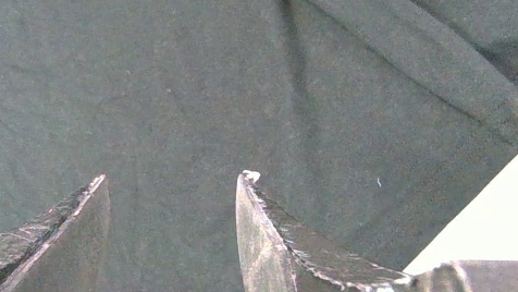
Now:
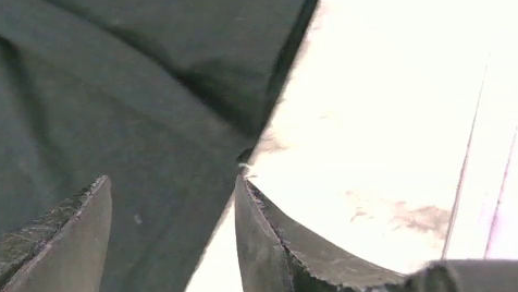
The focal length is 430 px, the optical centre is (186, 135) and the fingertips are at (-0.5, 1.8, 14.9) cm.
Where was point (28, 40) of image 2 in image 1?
out of view
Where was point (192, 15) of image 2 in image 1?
out of view
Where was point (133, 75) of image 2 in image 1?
[426, 42]
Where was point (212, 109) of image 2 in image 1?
out of view
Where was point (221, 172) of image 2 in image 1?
[487, 154]
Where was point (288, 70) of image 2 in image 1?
out of view
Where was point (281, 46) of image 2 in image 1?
out of view
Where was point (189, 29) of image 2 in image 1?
[498, 9]
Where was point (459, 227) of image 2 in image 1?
out of view
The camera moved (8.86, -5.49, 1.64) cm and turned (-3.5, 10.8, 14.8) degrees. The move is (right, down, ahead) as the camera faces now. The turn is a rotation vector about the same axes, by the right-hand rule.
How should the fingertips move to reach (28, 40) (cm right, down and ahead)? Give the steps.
Same point in image 1: out of view, so can't triangulate
Estimated depth ≈ 22.9 cm
Right of the camera = (x − centre x) × depth ÷ focal length = (28 − 186) × 22.9 ÷ 430 = -8.4 cm
Down from the camera = (y − centre y) × depth ÷ focal length = (40 − 135) × 22.9 ÷ 430 = -5.1 cm
Offset = (right, down, depth) − fingertips = (-8.4, -5.1, 22.9) − (-0.5, 1.8, 14.9) = (-7.9, -6.9, 8.0) cm
Between the fingers? no
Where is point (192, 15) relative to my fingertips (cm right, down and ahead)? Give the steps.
Same point in image 1: out of view, so can't triangulate
Estimated depth ≈ 21.1 cm
Right of the camera = (x − centre x) × depth ÷ focal length = (192 − 186) × 21.1 ÷ 430 = 0.3 cm
Down from the camera = (y − centre y) × depth ÷ focal length = (15 − 135) × 21.1 ÷ 430 = -5.9 cm
Offset = (right, down, depth) − fingertips = (0.3, -5.9, 21.1) − (-0.5, 1.8, 14.9) = (0.8, -7.7, 6.2) cm
Between the fingers? no
